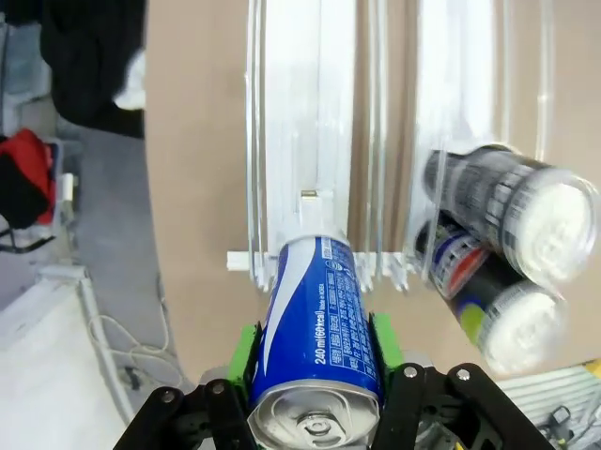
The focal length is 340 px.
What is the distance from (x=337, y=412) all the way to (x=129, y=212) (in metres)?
1.302

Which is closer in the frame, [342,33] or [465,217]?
[465,217]

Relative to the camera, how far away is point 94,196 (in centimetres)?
116.7

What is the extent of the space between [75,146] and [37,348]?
32.30 inches

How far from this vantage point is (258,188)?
0.870 ft

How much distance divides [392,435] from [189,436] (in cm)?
6.6

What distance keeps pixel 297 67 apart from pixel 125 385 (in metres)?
1.795

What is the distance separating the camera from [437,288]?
0.728 feet

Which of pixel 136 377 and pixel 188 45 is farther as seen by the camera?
pixel 136 377

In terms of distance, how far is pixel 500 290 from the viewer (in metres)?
0.153

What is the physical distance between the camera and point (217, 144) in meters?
0.253

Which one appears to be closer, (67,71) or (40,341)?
(67,71)

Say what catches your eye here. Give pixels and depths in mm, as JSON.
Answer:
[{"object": "blue can", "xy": [315, 300], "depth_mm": 133}]

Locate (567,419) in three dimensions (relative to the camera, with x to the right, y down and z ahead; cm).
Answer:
(60.9, 41.4, 54.5)

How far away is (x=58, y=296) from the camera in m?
1.196

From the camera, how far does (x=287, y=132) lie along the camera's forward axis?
24.6cm

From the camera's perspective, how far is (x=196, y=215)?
0.901 feet

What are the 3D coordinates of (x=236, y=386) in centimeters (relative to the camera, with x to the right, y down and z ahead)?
(-2.4, 4.8, 10.6)
